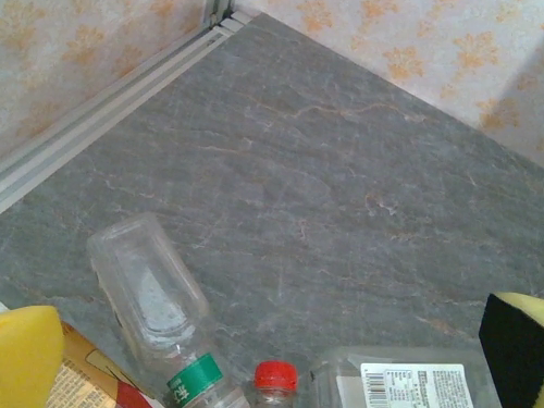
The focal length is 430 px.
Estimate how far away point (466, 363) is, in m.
0.322
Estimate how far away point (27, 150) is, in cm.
45.5
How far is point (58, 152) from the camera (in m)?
0.425
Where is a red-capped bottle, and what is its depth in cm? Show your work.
Location: (275, 375)
Edge pixels: (256, 388), (295, 391)
Size in pixels = √((295 − 256)² + (391 − 388)²) = 39 px
Real size ≈ 2.7 cm
Depth = focal length × real size / size in pixels = 430 × 2.7 / 39 = 29.8 cm
